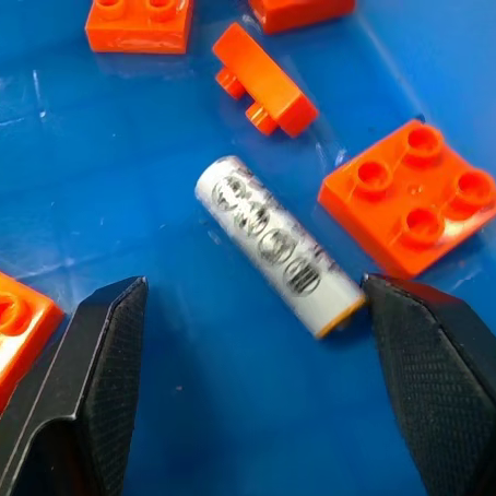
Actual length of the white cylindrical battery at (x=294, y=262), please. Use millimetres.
It measures roughly 47 mm.
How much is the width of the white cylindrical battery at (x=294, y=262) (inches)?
roughly 0.5 in
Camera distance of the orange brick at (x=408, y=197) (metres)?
Around 0.101 m.
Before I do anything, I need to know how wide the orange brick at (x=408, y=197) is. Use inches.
My estimate is 1.3 in.
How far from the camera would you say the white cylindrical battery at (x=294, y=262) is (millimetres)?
Approximately 96 mm.
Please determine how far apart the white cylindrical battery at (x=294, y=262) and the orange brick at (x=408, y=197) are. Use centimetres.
About 3.3 cm.
